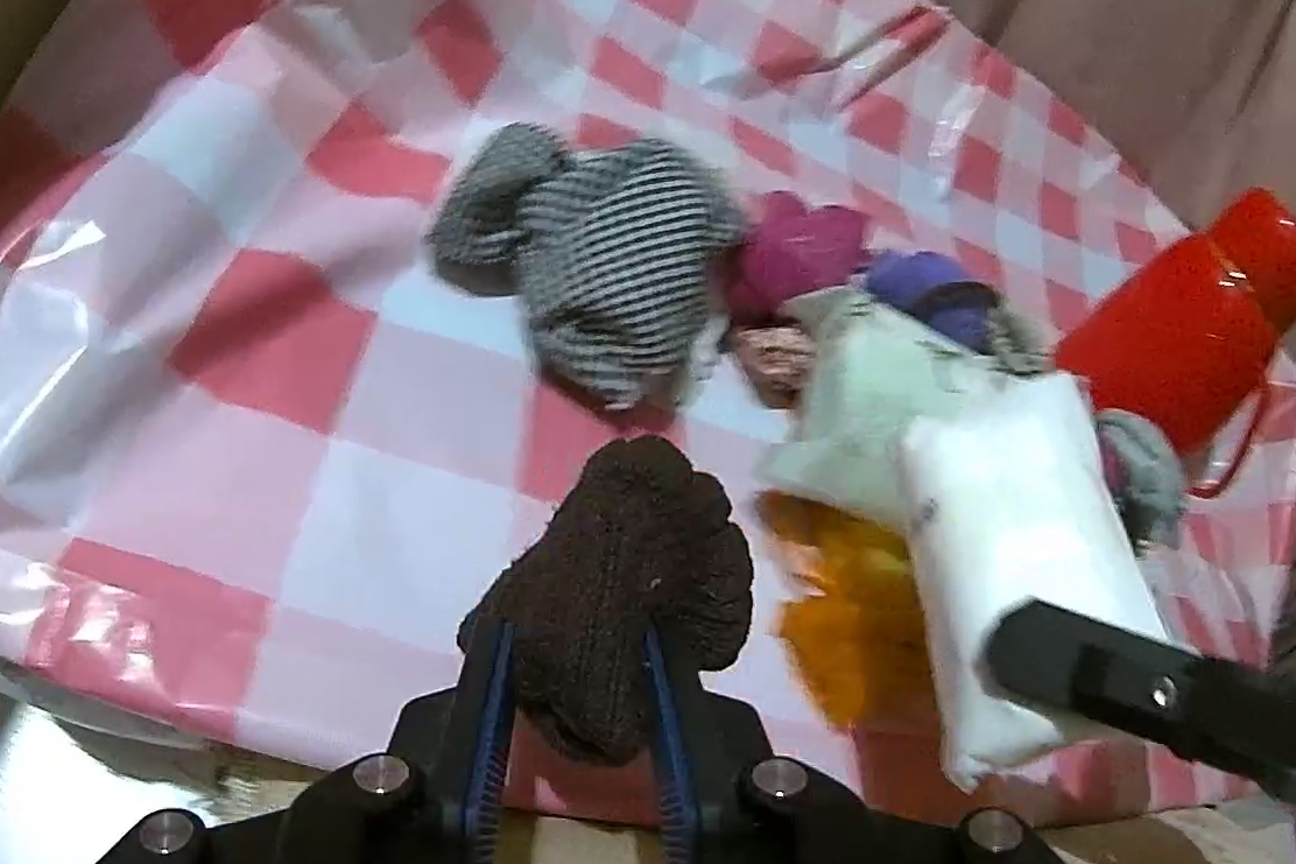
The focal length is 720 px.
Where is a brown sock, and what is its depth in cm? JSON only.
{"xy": [641, 545], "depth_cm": 12.3}
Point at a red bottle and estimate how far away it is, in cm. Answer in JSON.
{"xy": [1178, 345], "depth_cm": 33.7}
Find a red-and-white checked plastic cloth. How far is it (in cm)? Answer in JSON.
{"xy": [220, 471], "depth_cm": 17.7}
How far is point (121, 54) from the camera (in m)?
0.180
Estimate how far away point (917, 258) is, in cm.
28.5
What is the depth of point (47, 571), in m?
0.139
